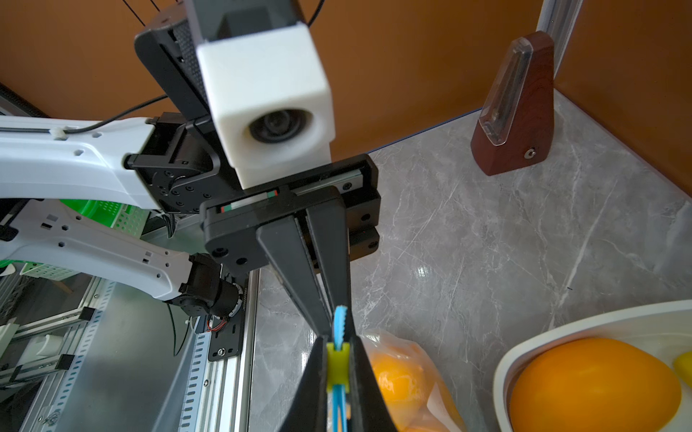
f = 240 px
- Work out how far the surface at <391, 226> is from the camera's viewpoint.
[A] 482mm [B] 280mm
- A
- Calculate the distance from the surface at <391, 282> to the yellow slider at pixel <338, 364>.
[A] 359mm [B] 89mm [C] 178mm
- A
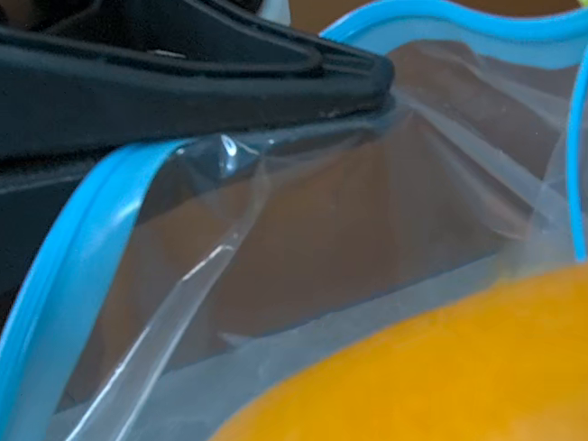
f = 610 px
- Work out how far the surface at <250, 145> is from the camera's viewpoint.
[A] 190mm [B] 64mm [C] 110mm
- C
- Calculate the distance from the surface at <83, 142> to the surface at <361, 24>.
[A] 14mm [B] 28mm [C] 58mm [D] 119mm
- C
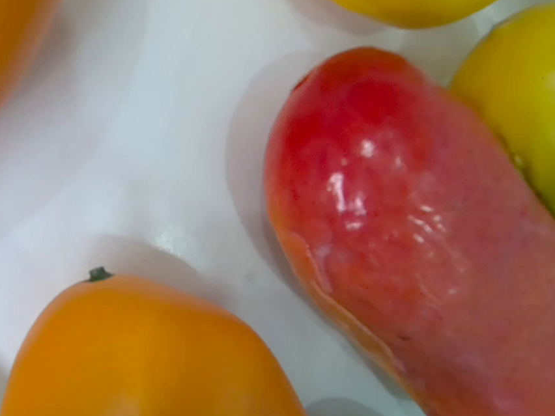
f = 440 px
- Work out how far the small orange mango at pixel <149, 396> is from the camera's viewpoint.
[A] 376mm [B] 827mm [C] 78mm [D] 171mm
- C
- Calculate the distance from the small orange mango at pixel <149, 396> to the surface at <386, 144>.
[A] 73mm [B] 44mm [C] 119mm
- A
